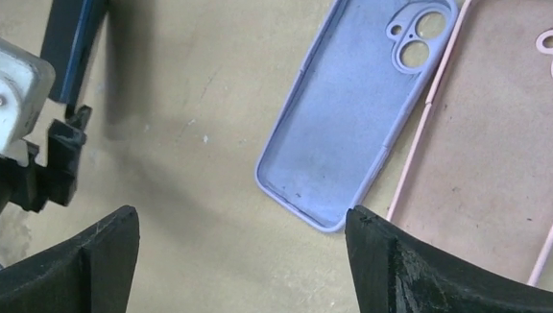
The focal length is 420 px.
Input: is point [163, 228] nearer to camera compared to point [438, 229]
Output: no
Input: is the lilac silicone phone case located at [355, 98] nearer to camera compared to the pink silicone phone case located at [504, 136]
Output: no
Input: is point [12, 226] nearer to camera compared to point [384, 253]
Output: no
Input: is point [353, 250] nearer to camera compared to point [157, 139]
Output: yes
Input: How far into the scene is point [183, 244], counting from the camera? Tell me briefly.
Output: In this image, the depth of point [183, 244] is roughly 33.2 centimeters.
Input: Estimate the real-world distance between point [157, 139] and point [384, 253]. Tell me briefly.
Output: distance from point [157, 139] to point [384, 253] is roughly 28.2 centimeters
